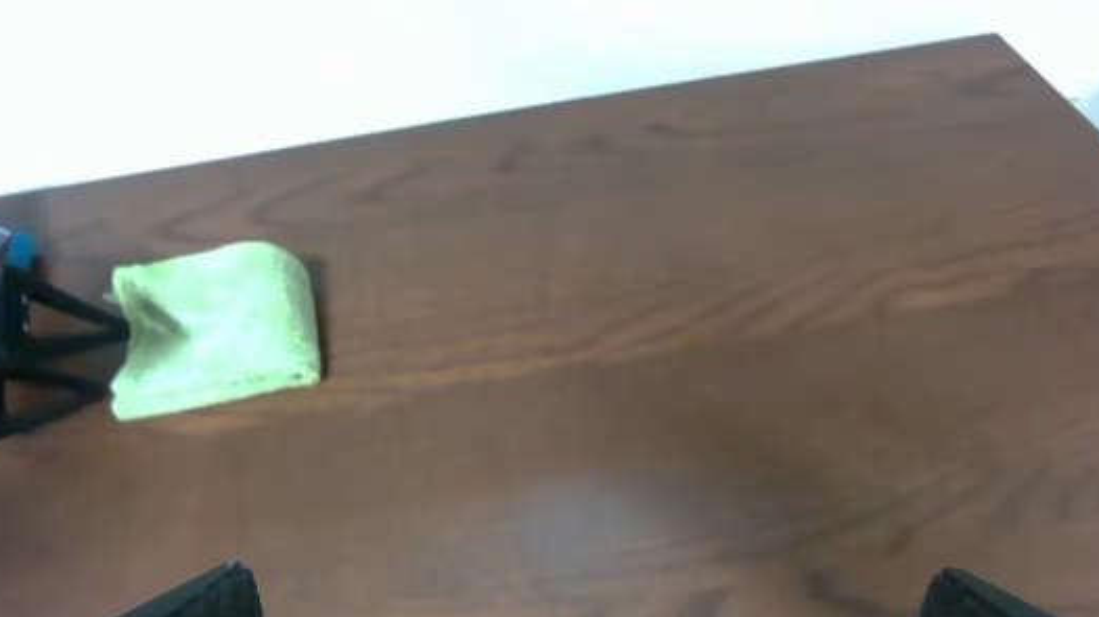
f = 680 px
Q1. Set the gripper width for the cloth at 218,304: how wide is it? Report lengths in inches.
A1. 5.5

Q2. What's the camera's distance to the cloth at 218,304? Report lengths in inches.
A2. 20.5

